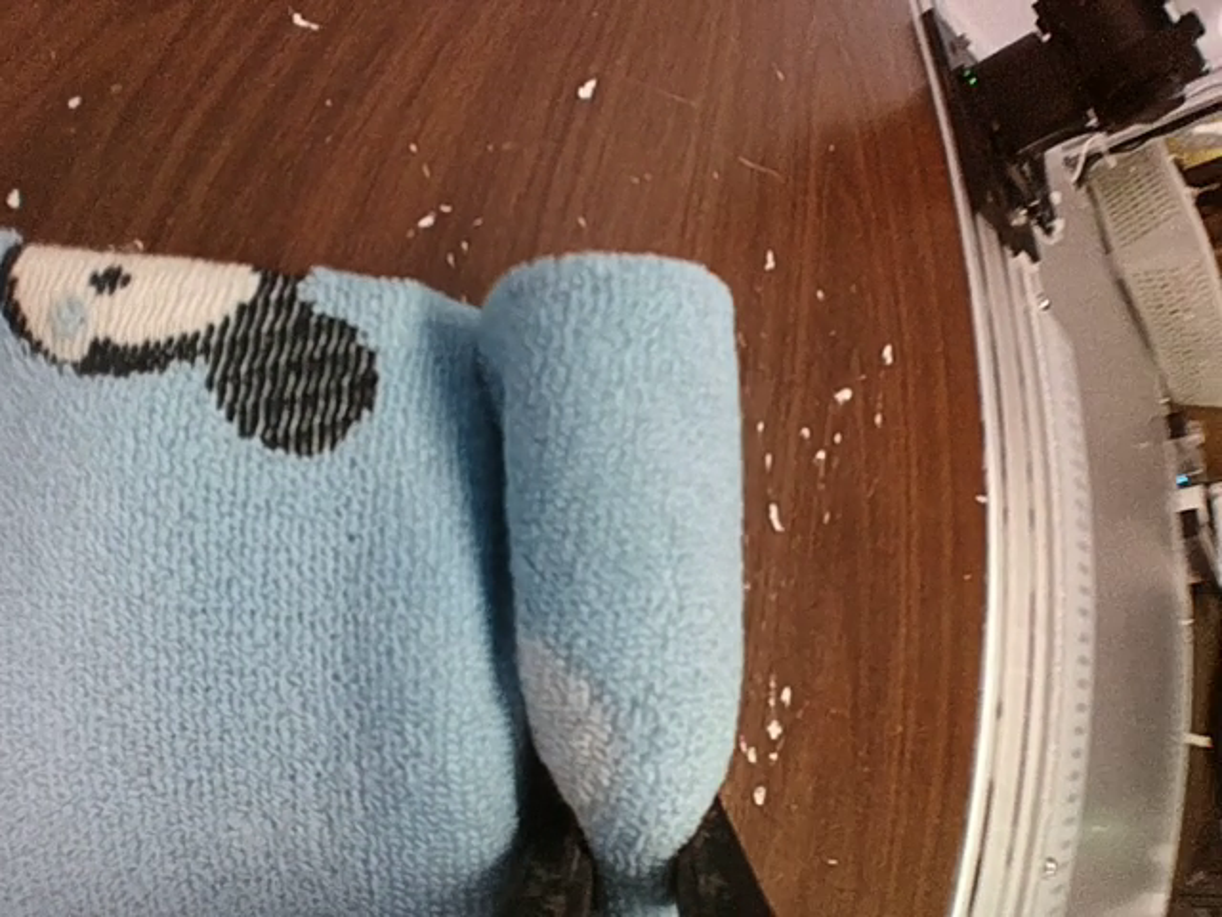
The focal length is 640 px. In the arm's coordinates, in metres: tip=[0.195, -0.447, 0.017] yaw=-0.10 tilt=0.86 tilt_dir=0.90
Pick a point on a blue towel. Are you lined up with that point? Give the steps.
Blue towel: at (358, 545)
Spot straight below the gripper: (592, 794)
Gap right in the picture ≈ -0.045 m
Gap up in the picture ≈ 0.038 m
Picture right, in the arm's axes = (cos(yaw), sin(yaw)) = (cos(-0.10), sin(-0.10)) = (0.995, -0.100)
Picture up, in the arm's axes = (-sin(yaw), cos(yaw)) = (0.100, 0.995)
Move = gap right * picture right + gap up * picture up = -0.045 * (0.995, -0.100) + 0.038 * (0.100, 0.995) = (-0.041, 0.042) m
Target = tip + move = (0.195, -0.447) + (-0.041, 0.042) = (0.154, -0.405) m
Distance to move = sqrt((-0.041)^2 + 0.042^2) = 0.059 m
Lined up (within 0.02 m)? 0.059 >= 0.02, so no
